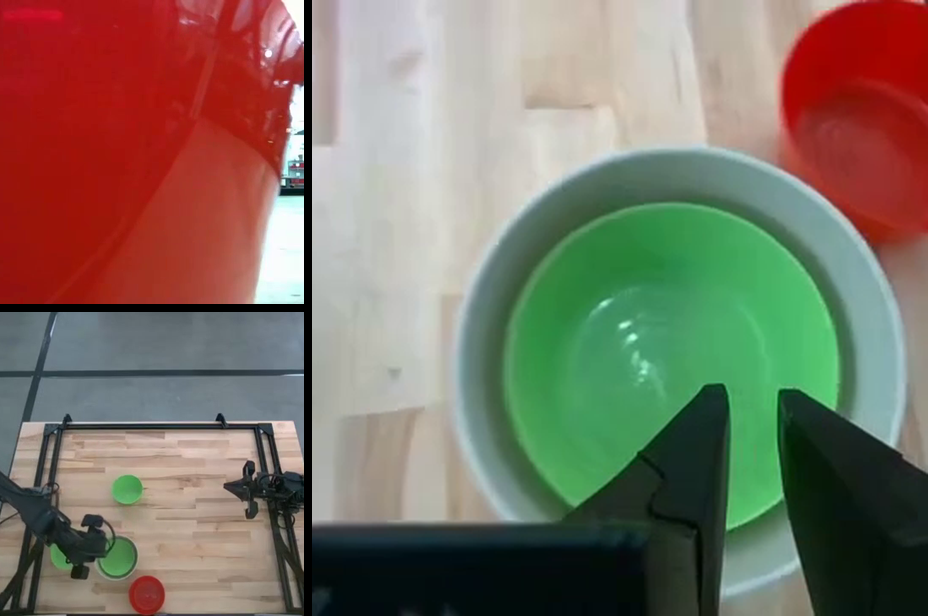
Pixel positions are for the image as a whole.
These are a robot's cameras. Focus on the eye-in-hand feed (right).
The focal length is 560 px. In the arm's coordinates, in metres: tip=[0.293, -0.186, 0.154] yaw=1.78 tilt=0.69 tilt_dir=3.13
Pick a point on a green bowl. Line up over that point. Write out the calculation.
Green bowl: pixel (648, 343)
Going straight down, the gripper lands at: (671, 460)
Error right in the image ≈ -0.012 m
Error up in the image ≈ 0.048 m
Image right, in the arm's axes = (cos(yaw), sin(yaw)) = (cos(1.78), sin(1.78)) = (-0.208, 0.978)
Image up, in the arm's axes = (-sin(yaw), cos(yaw)) = (-0.978, -0.208)
Move = error right × image right + error up × image up = -0.012 × (-0.208, 0.978) + 0.048 × (-0.978, -0.208) = (-0.044, -0.022) m
New position = tip + move = (0.293, -0.186) + (-0.044, -0.022) = (0.249, -0.208) m
Distance to move = √((-0.044)² + (-0.022)²) = 0.049 m
Already lined up (within 0.02 m)? 0.049 ≥ 0.02, so no
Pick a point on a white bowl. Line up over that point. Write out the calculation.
White bowl: pixel (878, 343)
Going straight down, the gripper lands at: (671, 460)
Error right in the image ≈ 0.063 m
Error up in the image ≈ 0.035 m
Image right, in the arm's axes = (cos(yaw), sin(yaw)) = (cos(1.78), sin(1.78)) = (-0.208, 0.978)
Image up, in the arm's axes = (-sin(yaw), cos(yaw)) = (-0.978, -0.208)
Move = error right × image right + error up × image up = 0.063 × (-0.208, 0.978) + 0.035 × (-0.978, -0.208) = (-0.047, 0.054) m
New position = tip + move = (0.293, -0.186) + (-0.047, 0.054) = (0.246, -0.132) m
Distance to move = √((-0.047)² + 0.054²) = 0.072 m
Already lined up (within 0.02 m)? 0.072 ≥ 0.02, so no
